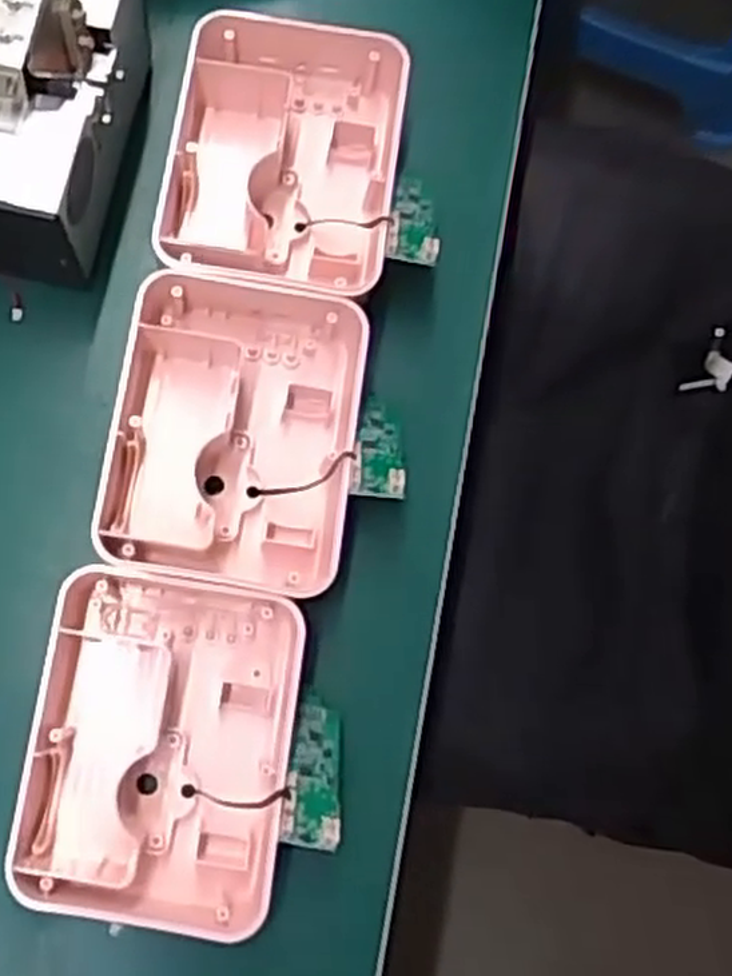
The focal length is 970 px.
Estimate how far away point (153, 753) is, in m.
0.371
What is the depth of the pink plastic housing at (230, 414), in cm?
41.6
